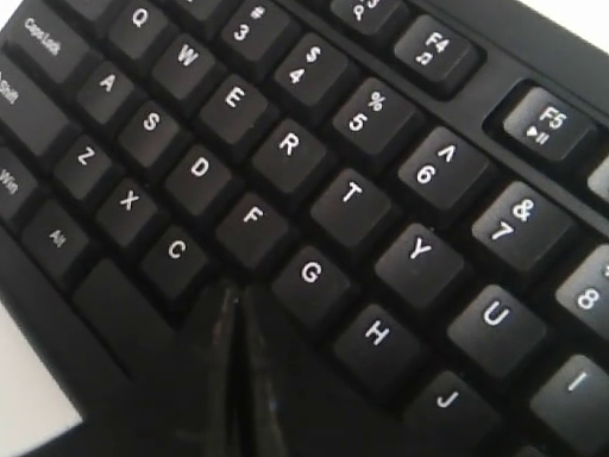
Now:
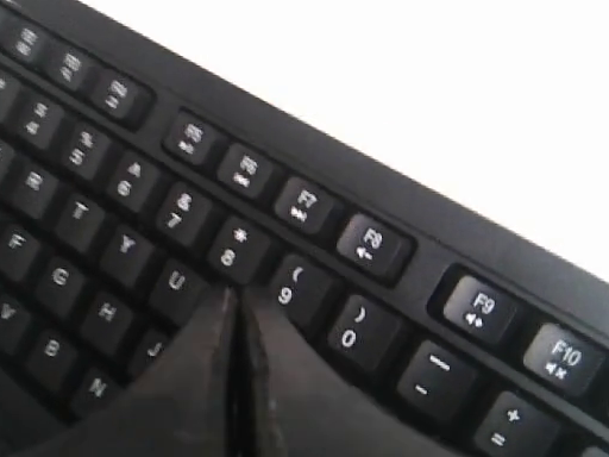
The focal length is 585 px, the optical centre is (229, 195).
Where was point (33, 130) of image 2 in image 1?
[296, 75]
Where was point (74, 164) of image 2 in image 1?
[352, 130]
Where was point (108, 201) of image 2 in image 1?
[394, 187]
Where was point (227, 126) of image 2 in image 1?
[606, 114]
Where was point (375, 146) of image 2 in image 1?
out of view
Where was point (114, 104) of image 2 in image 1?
[427, 57]
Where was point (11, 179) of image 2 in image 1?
[256, 134]
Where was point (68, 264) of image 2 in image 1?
[326, 260]
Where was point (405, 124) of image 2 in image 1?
out of view
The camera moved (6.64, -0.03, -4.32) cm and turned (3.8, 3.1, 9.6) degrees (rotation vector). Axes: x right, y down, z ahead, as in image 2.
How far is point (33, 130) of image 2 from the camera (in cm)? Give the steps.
In image 1: (296, 75)
Lens distortion: small
With the camera's turn undone = (296, 75) rotated by (-3.8, -3.1, -9.6) degrees = (246, 108)
Disparity in x = 246 - 33 = 213 px
Pixels from centre = 246 - 229 = 17 px
Depth = (focal length · move right - pixels from centre · move ahead) / disparity = (585 · 6.64 - 17 · (-4.32)) / 213 = (3884.4 - (-73.44)) / 213 = 3957.84 / 213 = 18.6 cm
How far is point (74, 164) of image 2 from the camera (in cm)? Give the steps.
In image 1: (352, 130)
Lens distortion: small
With the camera's turn undone = (352, 130) rotated by (-3.8, -3.1, -9.6) degrees = (310, 153)
Disparity in x = 310 - 74 = 236 px
Pixels from centre = 310 - 229 = 81 px
Depth = (focal length · move right - pixels from centre · move ahead) / disparity = (585 · 6.64 - 81 · (-4.32)) / 236 = (3884.4 - (-349.92)) / 236 = 4234.32 / 236 = 17.9 cm
